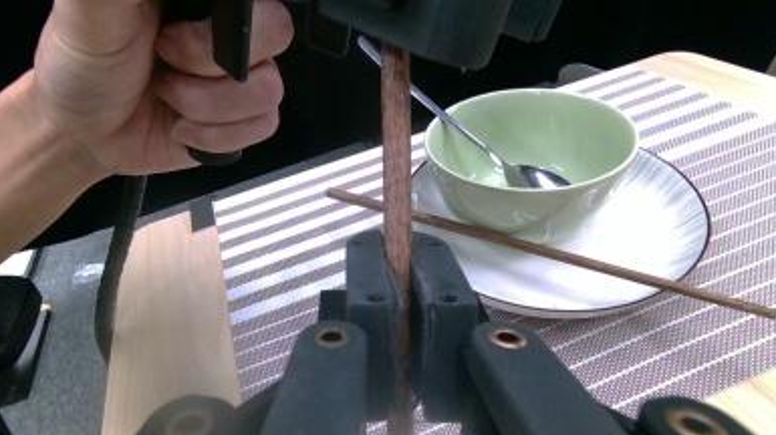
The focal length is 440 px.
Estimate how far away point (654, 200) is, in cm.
28.2
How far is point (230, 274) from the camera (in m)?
0.327
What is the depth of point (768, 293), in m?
0.240
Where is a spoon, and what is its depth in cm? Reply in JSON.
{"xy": [525, 176], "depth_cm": 29.0}
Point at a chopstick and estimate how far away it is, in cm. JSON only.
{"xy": [341, 196], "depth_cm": 30.7}
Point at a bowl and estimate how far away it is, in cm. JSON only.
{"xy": [555, 129], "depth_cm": 29.9}
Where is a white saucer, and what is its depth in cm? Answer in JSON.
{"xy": [648, 232], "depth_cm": 27.3}
